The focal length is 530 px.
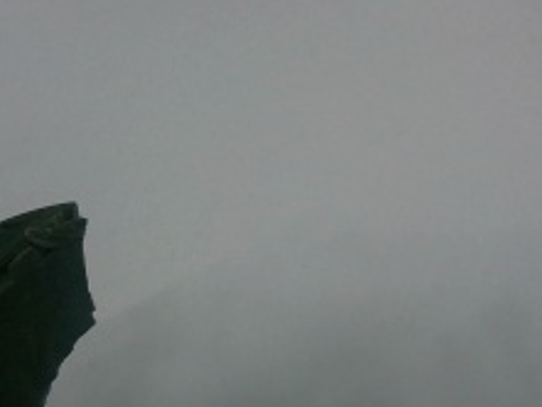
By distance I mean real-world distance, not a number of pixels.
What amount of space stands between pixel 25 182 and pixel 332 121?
115 millimetres

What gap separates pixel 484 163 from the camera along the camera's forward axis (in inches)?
7.63

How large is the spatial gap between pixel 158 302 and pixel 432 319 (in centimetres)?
8.0

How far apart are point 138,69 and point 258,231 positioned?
10.7cm

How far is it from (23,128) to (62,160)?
2.7 centimetres

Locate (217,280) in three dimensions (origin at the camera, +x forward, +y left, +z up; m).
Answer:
(0.163, 0.016, -0.024)

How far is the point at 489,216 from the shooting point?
17.7 centimetres

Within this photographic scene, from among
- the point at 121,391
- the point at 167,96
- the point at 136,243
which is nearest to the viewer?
the point at 121,391

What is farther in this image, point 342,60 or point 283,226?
point 342,60

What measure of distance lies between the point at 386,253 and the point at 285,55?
117 mm

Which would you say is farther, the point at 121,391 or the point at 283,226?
the point at 283,226

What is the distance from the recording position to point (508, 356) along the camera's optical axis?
0.143 meters

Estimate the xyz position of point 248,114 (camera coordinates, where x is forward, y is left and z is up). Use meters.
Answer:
(0.216, 0.009, 0.036)

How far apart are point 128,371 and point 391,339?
72 millimetres

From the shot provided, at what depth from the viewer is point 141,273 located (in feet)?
0.545

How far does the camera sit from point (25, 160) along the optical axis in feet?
0.658

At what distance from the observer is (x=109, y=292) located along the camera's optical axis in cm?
16.1

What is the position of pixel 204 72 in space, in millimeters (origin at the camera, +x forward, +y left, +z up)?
(235, 29, 57)

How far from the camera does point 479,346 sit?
14.6 centimetres

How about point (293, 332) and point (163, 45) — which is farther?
point (163, 45)

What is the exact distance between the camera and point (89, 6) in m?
0.276

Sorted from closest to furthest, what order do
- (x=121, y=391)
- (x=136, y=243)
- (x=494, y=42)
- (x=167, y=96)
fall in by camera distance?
(x=121, y=391) → (x=136, y=243) → (x=167, y=96) → (x=494, y=42)

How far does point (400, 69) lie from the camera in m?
0.234
